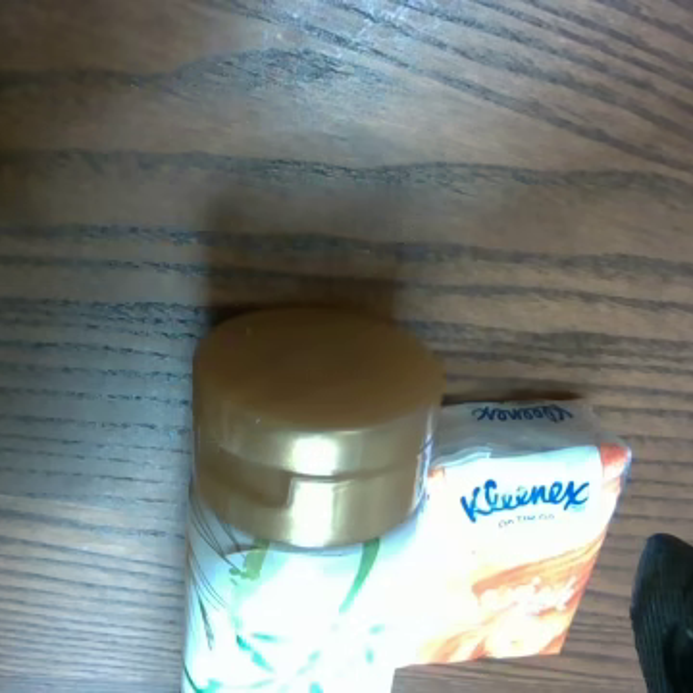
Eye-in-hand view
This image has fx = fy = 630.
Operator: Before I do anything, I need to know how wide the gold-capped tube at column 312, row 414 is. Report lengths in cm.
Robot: 4.5
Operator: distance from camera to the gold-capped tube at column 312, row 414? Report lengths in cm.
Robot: 10.5
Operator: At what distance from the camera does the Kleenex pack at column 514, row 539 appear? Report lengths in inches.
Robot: 5.8
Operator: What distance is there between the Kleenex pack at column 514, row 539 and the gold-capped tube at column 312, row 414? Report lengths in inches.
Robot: 2.9
